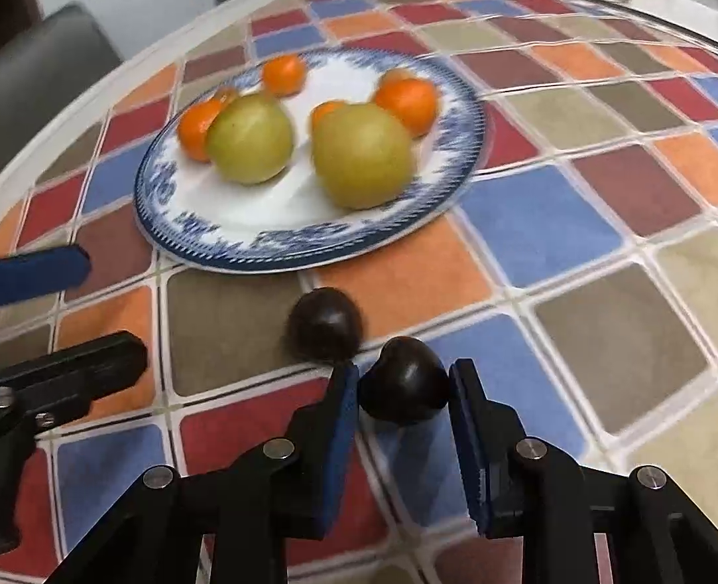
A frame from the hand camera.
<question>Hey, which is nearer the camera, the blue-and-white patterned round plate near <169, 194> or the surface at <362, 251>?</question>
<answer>The surface at <362, 251> is in front.</answer>
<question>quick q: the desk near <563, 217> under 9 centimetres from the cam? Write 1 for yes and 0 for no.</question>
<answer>0</answer>
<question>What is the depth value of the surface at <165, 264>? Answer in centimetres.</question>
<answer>It's roughly 20 centimetres from the lens.</answer>
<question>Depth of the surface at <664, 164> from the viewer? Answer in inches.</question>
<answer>8 inches.</answer>
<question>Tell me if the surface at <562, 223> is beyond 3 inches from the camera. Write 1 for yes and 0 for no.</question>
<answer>1</answer>
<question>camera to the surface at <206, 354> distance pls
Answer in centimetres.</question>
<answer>It's about 17 centimetres away.</answer>
